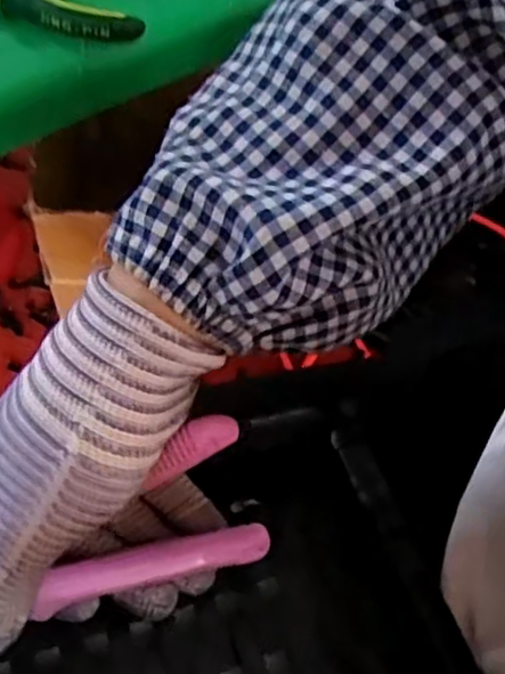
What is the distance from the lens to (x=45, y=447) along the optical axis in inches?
9.16

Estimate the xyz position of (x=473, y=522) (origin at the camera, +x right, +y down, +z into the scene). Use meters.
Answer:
(0.095, 0.079, 0.335)

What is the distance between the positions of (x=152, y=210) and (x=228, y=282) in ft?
0.11

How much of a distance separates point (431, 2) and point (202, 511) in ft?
0.68

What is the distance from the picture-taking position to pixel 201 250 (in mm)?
230

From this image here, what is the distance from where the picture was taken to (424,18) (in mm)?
239

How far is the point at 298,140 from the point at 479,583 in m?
0.20

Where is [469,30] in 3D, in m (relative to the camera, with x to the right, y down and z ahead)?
(0.067, -0.095, 0.240)

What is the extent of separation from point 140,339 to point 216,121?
0.08m

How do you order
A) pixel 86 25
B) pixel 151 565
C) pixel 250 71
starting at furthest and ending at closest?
pixel 86 25 → pixel 151 565 → pixel 250 71

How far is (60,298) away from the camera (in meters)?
0.81

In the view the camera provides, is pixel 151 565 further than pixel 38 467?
Yes

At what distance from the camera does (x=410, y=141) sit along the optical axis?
0.24 m

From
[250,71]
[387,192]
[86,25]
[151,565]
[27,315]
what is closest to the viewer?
[387,192]

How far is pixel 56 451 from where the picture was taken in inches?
9.09

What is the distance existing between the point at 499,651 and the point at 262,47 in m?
0.25

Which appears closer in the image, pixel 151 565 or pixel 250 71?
pixel 250 71

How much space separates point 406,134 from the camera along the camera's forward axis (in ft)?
0.78

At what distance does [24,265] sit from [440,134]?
763 millimetres

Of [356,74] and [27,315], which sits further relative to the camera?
[27,315]

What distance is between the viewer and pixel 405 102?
23.7 cm

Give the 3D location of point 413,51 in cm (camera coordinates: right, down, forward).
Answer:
(4.8, -8.6, 23.4)

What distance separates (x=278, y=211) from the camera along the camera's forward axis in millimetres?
219
